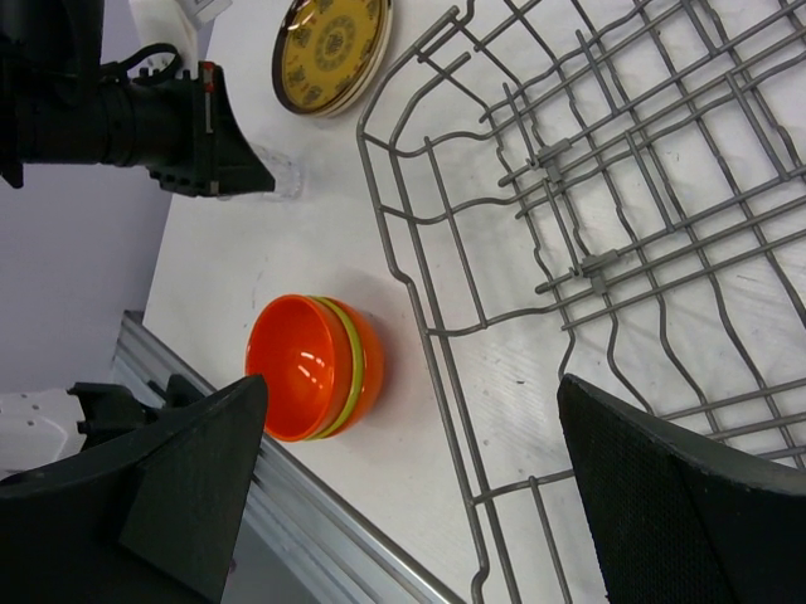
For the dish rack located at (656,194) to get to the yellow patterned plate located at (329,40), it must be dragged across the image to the left.
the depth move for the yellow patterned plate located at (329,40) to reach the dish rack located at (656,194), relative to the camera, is closer
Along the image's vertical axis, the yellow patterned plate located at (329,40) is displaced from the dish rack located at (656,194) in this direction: up.
